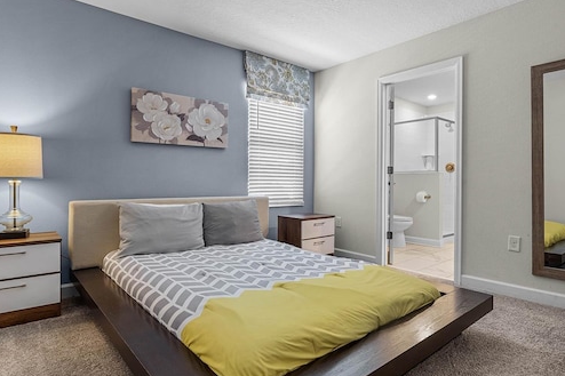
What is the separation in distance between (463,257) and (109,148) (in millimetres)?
3514

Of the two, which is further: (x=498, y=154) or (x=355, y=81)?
(x=355, y=81)

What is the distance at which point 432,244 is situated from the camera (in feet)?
18.1

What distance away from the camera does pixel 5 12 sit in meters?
2.57

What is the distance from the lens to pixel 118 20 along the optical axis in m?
3.12

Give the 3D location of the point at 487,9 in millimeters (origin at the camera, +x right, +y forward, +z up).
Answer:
(1853, 3093, 1615)

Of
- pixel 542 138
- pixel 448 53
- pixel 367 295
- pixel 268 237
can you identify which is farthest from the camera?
pixel 268 237

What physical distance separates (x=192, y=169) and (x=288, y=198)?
143 centimetres

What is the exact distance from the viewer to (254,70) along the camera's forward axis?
13.2 ft

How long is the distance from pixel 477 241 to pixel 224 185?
104 inches

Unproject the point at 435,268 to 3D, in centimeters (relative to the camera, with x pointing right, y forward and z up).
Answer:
(183, 413, -96)

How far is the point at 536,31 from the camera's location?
2.89m

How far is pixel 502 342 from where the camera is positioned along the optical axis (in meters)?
2.15

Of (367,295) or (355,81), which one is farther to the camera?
(355,81)

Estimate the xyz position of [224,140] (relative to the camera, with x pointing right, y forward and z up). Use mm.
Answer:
(-653, 3801, 540)

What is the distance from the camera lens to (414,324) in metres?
1.78

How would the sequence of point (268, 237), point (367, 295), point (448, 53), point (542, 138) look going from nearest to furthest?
1. point (367, 295)
2. point (542, 138)
3. point (448, 53)
4. point (268, 237)

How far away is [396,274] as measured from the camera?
7.36ft

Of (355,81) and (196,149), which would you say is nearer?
(196,149)

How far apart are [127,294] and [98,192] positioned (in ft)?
4.06

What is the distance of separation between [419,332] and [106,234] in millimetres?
2481

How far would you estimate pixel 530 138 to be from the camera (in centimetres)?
293

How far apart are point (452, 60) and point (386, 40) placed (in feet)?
2.41
